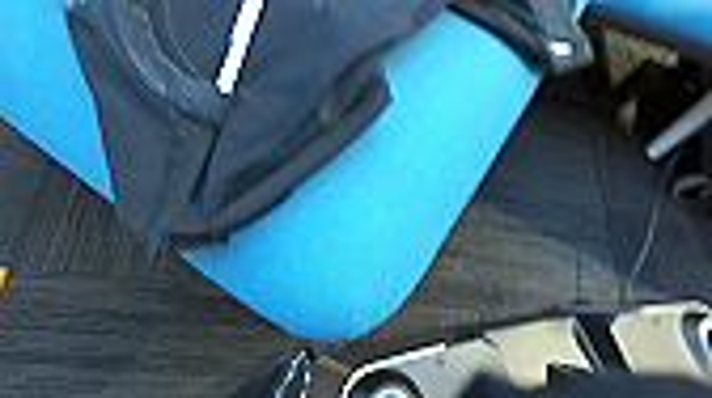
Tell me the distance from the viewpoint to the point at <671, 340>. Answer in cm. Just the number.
57.7
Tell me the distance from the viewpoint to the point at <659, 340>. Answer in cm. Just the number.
57.2
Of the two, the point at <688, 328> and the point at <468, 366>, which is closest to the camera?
point at <468, 366>
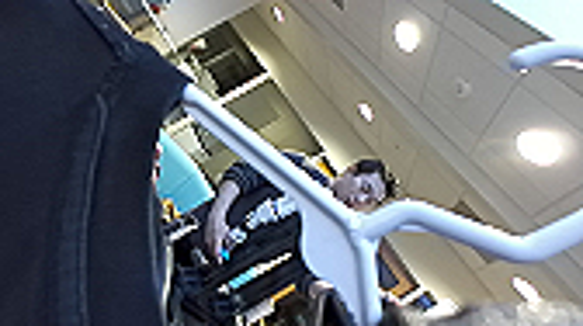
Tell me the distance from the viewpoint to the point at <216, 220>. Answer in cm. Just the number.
106.7
